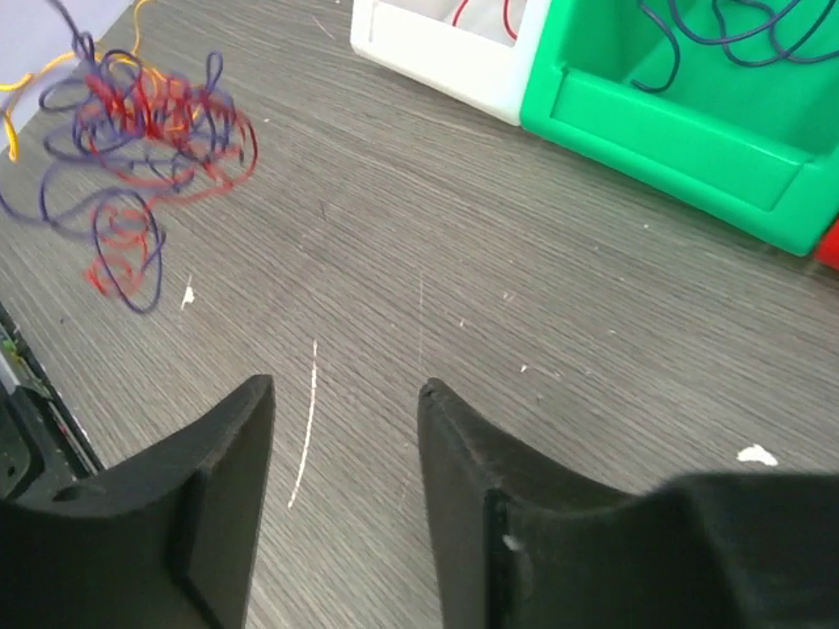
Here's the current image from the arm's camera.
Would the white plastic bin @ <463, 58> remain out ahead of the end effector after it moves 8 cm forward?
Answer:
yes
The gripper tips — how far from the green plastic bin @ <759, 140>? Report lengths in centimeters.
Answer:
16.0 cm
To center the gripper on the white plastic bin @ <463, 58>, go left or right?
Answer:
right
